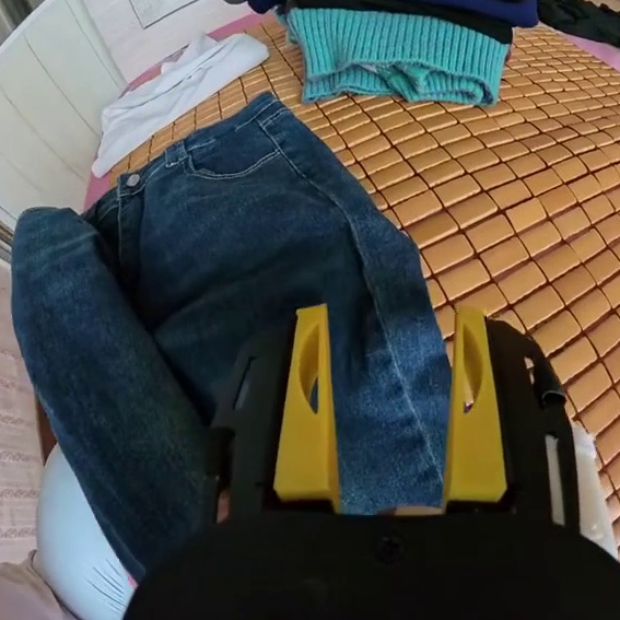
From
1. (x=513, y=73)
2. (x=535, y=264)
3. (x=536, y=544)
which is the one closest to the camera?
(x=536, y=544)

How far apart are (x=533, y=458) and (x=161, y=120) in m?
0.532

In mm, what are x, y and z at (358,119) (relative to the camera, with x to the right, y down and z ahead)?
(39, -192, 277)

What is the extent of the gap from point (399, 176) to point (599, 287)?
0.183 meters

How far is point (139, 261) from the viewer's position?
0.282 meters

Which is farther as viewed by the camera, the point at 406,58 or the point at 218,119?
the point at 218,119

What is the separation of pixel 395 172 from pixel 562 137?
18.5 cm

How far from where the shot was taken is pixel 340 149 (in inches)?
10.46

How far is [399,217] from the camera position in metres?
0.219

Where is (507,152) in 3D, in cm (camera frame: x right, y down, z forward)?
(17.0, -14.5, 21.6)

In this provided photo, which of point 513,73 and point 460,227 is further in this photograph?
point 513,73

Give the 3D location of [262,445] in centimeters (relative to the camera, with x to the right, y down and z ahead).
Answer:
(-1.3, 3.3, 7.2)

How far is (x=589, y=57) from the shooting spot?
0.836 ft

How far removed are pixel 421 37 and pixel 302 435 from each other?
12.84 inches

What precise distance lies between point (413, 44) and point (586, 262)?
0.821ft

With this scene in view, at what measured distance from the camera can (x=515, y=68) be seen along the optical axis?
0.873 feet

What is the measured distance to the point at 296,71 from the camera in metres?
0.353

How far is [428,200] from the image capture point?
21.7 cm

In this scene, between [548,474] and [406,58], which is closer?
[548,474]

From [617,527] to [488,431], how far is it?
0.617 ft

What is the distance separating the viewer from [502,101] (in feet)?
0.804

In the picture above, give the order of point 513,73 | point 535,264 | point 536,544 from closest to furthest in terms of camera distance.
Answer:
point 536,544, point 535,264, point 513,73

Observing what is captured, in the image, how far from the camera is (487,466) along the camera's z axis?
0.055 meters
